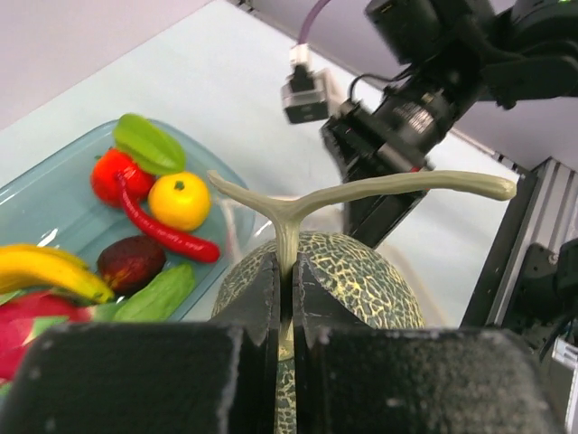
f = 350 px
Q: Determine whether the orange fruit at column 178, row 201 or the yellow banana at column 45, row 270 is closer to the camera.
A: yellow banana
Q: Along the viewing direction, how far away is the red chilli at column 163, row 231? Report lengths in cm.
A: 43
Q: the camera and pixel column 313, row 82 less than 50 centimeters apart?
A: yep
Q: how far away is the red chilli at column 163, row 231 from the yellow banana at column 45, row 270
Report lengths in cm.
A: 12
Q: Compared with pixel column 23, row 250, is pixel column 89, row 128 closer to the camera?
A: nope
Q: Of the two, pixel column 48, row 207 and pixel column 151, row 64, which is closest to the camera?
A: pixel column 48, row 207
Q: Please determine how far apart pixel column 122, row 59 and the orange fruit at column 178, row 201 are. Report lengths in cm.
A: 35
